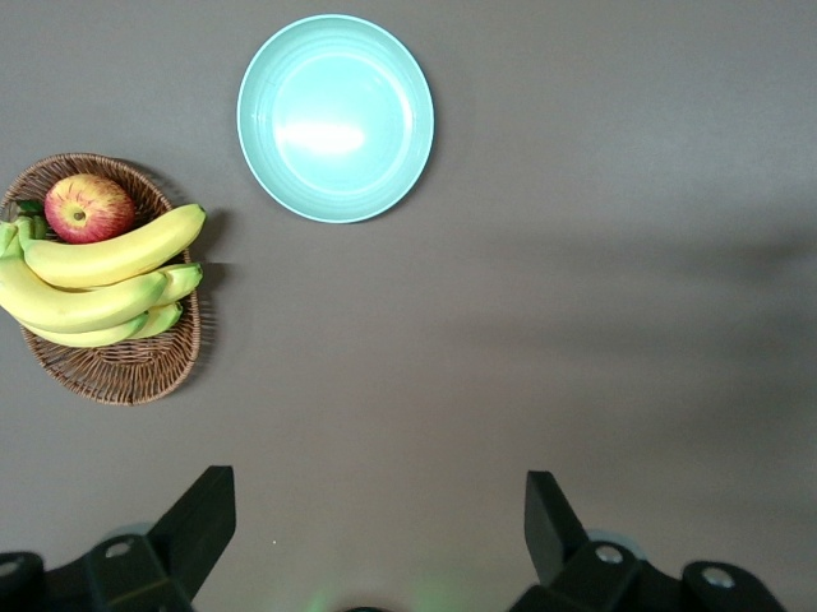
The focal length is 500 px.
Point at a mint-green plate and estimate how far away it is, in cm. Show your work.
Pixel: (336, 109)
Edge pixels: (238, 119), (433, 119)
Apparent size = 433 − 238 = 195 px
True size ≈ 19.7 cm
Depth = focal length × true size ÷ apparent size = 500 × 19.7 ÷ 195 = 50.5 cm
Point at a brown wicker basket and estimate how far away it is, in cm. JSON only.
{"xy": [129, 372], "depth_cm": 57.8}
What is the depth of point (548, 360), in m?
0.579
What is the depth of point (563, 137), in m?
0.516
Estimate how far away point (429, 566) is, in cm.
65.6
